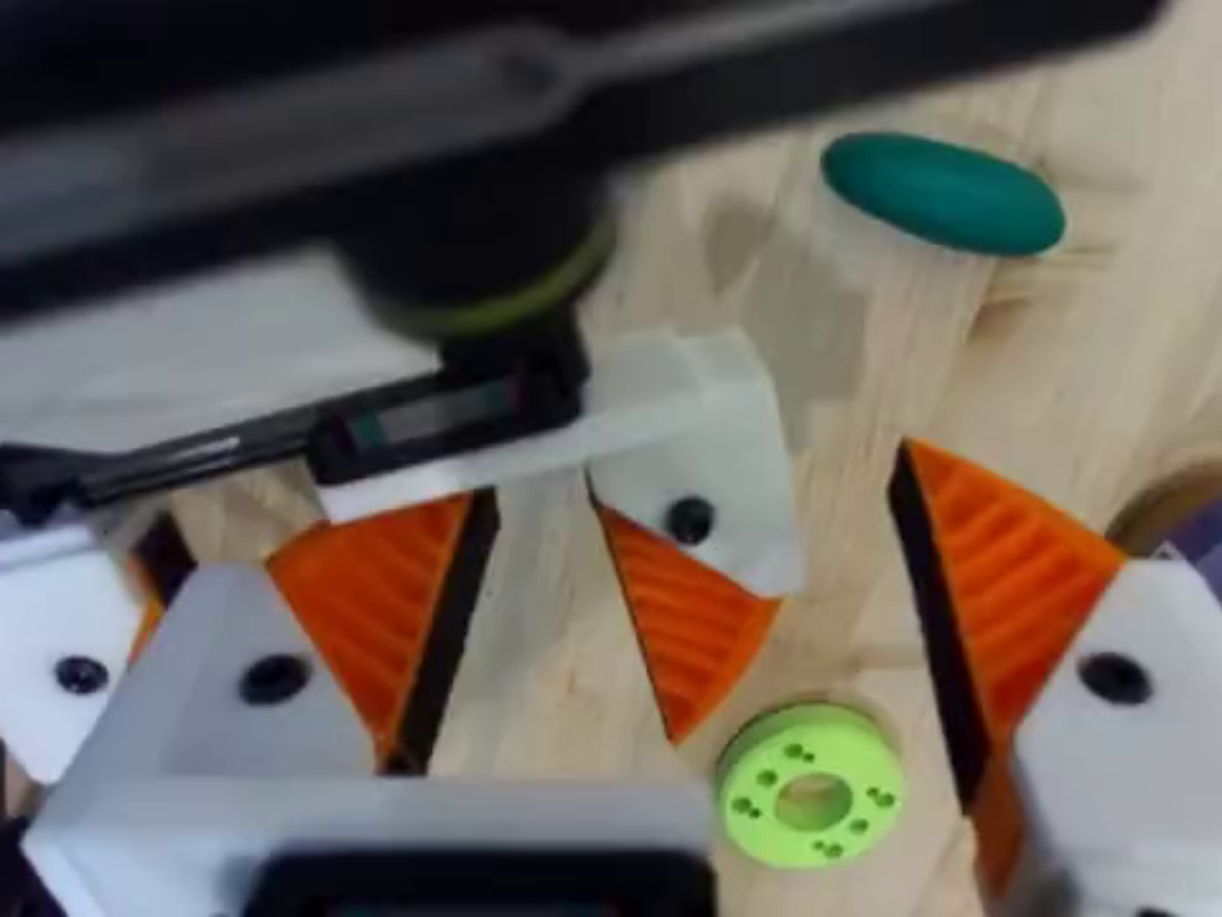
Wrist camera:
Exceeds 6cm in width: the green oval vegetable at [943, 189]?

No.

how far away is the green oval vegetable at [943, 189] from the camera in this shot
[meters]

About 0.316m from the camera.

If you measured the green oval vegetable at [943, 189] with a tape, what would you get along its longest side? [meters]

I'd guess 0.088m.

